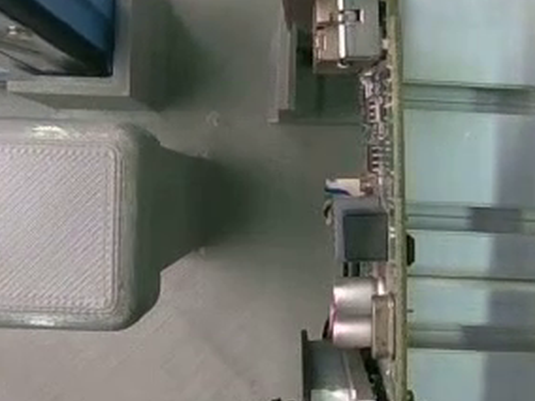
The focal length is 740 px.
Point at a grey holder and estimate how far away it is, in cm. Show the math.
Location: (66, 215)
Opposite edges: (66, 329), (71, 120)
Size in the image = √((71 - 66)² + (329 - 120)²) = 209 px
Physical size ≈ 2.7 cm
Depth = focal length · physical size / size in the image = 740 · 2.7 / 209 = 9.6 cm
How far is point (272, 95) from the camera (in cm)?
23.5
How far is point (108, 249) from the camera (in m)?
0.096
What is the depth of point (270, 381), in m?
0.238
